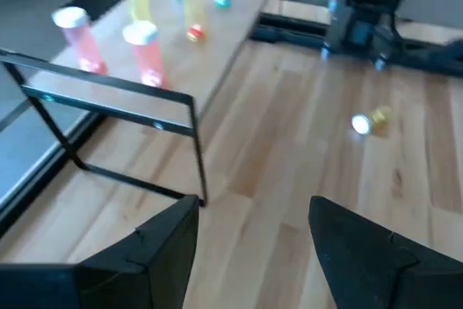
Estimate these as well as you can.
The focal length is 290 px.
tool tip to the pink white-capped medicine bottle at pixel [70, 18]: 27.1 centimeters
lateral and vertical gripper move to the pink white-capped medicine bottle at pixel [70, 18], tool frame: left by 16.4 centimeters; up by 9.0 centimeters
